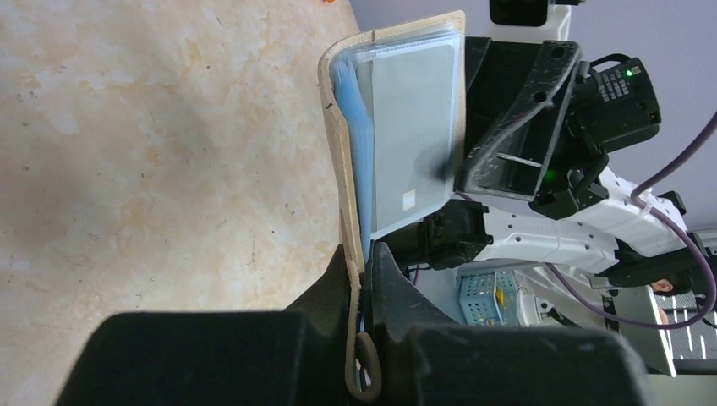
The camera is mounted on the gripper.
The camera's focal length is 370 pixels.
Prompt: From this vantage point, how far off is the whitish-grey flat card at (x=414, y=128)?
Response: 177 mm.

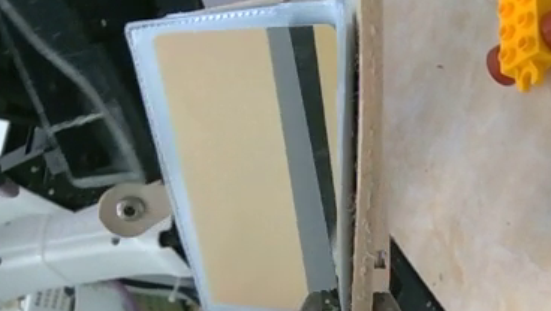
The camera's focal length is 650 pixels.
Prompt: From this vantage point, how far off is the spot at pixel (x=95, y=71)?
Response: 233 mm.

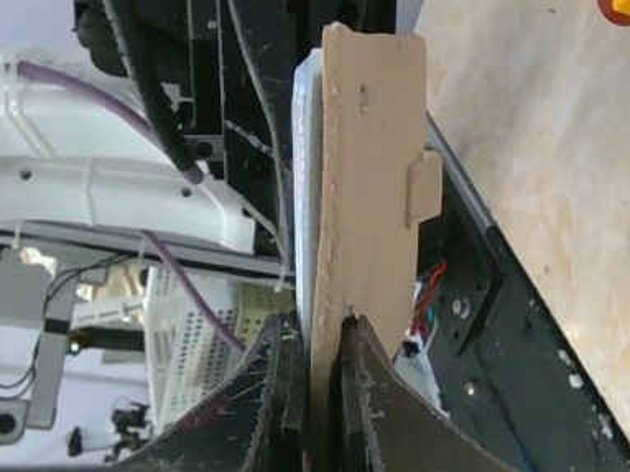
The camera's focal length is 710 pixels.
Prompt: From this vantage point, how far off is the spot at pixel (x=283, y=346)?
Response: 119 mm.

